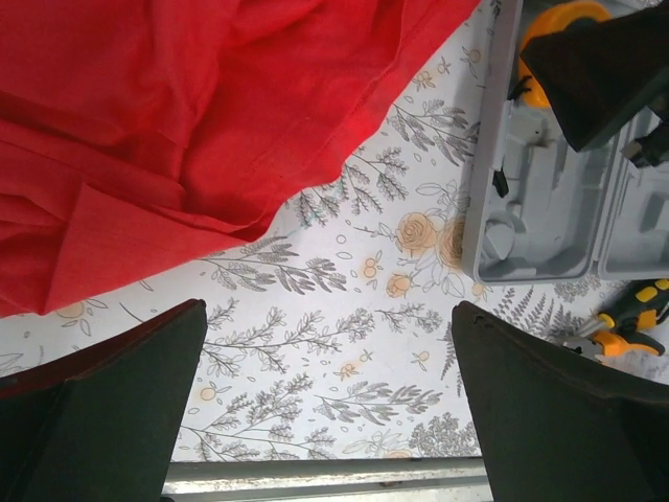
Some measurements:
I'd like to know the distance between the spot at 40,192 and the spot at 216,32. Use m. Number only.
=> 0.101
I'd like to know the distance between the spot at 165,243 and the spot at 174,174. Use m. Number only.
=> 0.033
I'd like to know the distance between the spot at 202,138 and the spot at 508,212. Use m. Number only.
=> 0.214
